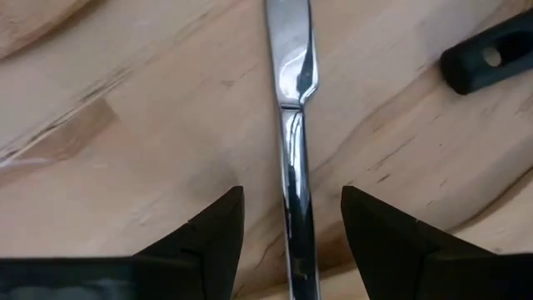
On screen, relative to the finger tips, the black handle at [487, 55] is higher.
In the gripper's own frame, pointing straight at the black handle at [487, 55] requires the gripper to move up.
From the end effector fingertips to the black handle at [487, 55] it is 93 mm.
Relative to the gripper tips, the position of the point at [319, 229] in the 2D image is lower.
